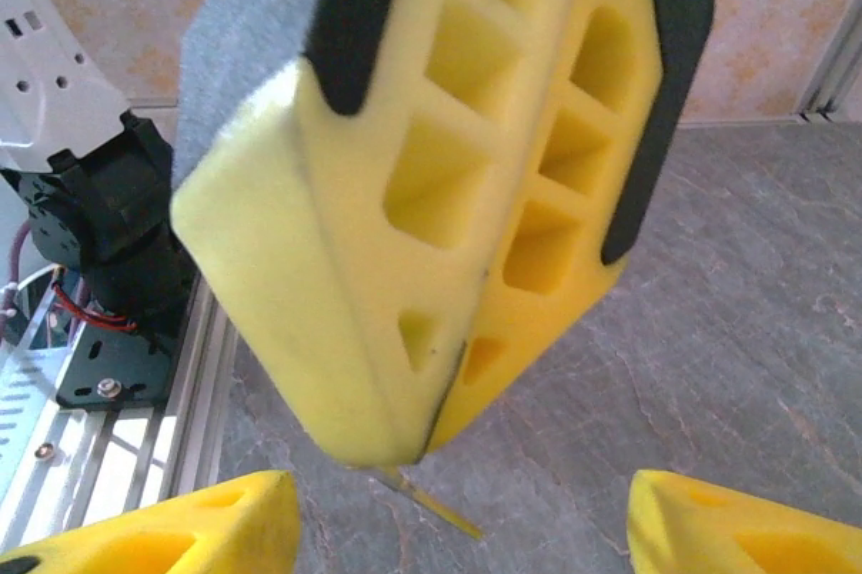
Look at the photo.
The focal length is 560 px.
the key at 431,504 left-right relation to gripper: Left.
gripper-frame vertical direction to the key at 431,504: Down.
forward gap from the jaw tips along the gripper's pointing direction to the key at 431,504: 17 cm.
